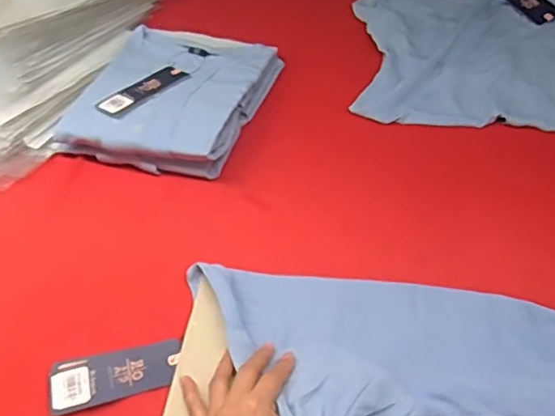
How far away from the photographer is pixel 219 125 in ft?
2.341

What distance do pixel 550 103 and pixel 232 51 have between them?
434 mm

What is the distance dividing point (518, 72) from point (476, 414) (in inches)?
18.56

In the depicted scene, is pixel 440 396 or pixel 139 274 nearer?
pixel 440 396

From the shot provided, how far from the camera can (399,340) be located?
54.7 cm

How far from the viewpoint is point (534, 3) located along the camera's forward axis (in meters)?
0.878

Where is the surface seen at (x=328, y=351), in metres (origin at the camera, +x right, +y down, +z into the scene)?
(0.047, 0.132, 0.553)

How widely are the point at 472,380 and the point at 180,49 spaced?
0.585 metres

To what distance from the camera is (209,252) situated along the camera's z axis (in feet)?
2.174

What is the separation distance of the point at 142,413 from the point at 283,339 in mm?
142

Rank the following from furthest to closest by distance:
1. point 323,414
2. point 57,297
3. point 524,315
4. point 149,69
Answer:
1. point 149,69
2. point 57,297
3. point 524,315
4. point 323,414

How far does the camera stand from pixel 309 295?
1.946 ft

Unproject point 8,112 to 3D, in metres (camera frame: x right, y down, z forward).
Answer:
(-0.353, -0.127, 0.799)

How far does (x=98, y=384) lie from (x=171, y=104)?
1.129 feet

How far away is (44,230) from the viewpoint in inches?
27.11

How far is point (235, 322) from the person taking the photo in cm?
57.9

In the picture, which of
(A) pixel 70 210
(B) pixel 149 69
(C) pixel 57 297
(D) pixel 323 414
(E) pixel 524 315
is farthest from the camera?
(B) pixel 149 69

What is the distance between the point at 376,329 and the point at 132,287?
0.850 ft

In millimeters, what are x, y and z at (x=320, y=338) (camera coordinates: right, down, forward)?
(41, 122, 562)

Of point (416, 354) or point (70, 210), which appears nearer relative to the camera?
point (416, 354)

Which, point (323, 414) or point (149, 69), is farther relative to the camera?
point (149, 69)

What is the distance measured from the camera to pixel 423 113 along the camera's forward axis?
0.760 metres

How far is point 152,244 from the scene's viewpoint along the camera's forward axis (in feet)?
2.193
